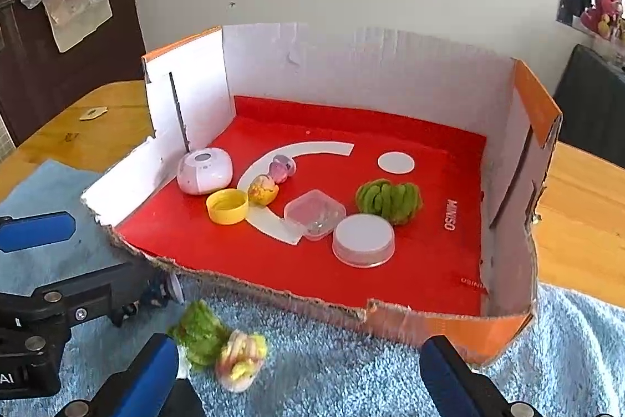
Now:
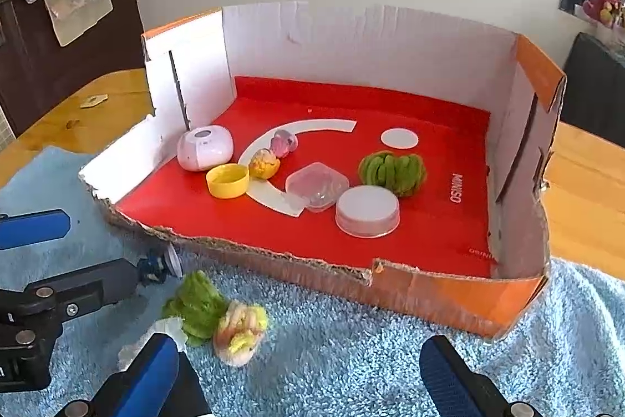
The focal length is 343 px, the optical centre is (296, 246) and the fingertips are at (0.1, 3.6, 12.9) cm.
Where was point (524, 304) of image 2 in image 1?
[511, 336]
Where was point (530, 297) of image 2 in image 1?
[517, 330]
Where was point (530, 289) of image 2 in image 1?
[517, 324]
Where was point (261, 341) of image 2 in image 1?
[261, 368]
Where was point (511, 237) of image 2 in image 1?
[502, 269]
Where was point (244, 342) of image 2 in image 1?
[245, 370]
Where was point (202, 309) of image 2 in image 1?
[205, 338]
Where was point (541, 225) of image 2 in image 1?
[531, 260]
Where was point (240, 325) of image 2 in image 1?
[241, 354]
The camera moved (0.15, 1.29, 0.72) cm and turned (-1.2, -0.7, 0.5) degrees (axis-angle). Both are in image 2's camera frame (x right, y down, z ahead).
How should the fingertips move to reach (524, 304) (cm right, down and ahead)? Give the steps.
In image 1: (511, 336)
Lens distortion: too large to triangulate
Estimated depth ≈ 12.3 cm
Right of the camera ≈ 9.8 cm
Down from the camera ≈ 2.5 cm
From the fingertips = (right, down, depth) - fingertips = (9.8, 2.5, 12.3) - (0.1, 3.6, 12.9) = (9.7, -1.1, -0.6) cm
Would the fingertips close on that exact spot? no
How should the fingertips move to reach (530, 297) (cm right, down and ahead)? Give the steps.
In image 1: (517, 330)
Lens distortion: too large to triangulate
Estimated depth ≈ 12.0 cm
Right of the camera ≈ 9.9 cm
Down from the camera ≈ 2.2 cm
From the fingertips = (right, down, depth) - fingertips = (9.9, 2.2, 12.0) - (0.1, 3.6, 12.9) = (9.8, -1.4, -0.9) cm
Would the fingertips close on that exact spot? no
